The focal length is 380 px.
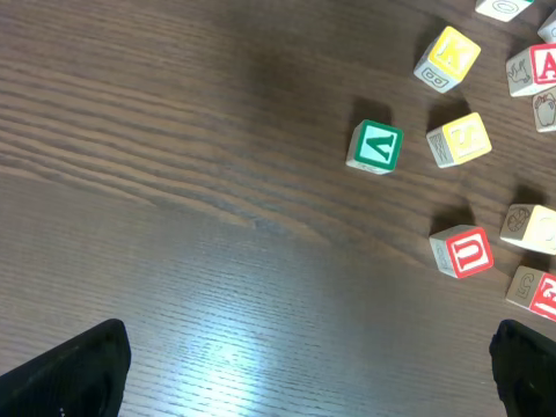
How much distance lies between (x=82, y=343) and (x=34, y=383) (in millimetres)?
14

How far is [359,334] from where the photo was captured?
29.0cm

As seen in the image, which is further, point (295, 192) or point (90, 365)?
point (295, 192)

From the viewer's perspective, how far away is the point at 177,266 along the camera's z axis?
0.954ft

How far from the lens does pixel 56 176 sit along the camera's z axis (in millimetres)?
291

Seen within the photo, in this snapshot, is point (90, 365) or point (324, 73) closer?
point (90, 365)

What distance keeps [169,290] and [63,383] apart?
21.8 cm

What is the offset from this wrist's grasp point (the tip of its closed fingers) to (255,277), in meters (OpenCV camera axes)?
(-0.023, 0.019, 0.196)

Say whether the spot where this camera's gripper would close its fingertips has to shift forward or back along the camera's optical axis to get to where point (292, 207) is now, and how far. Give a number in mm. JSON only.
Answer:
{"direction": "forward", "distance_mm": 195}

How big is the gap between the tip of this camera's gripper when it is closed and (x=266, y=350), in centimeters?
21.0

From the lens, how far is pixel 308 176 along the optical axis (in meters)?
0.289

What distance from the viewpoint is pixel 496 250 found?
0.949 feet

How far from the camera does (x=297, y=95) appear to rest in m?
0.289

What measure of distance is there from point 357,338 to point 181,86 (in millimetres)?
237

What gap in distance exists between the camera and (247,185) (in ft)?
0.951

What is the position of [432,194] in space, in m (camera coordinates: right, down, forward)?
(0.123, -0.011, 0.289)

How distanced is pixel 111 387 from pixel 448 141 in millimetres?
249

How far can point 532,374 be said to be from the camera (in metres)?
0.072

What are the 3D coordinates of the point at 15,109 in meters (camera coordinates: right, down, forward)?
(-0.192, -0.073, 0.290)

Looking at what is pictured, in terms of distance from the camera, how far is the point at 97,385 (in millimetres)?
89

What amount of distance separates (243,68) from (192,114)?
0.170 ft

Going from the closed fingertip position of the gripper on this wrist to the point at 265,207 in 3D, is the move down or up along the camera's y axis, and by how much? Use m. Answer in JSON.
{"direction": "up", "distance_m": 0.034}

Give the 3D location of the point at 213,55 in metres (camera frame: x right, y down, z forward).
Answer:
(-0.048, -0.116, 0.289)

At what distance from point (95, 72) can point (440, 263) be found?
0.979ft

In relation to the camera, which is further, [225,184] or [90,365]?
[225,184]
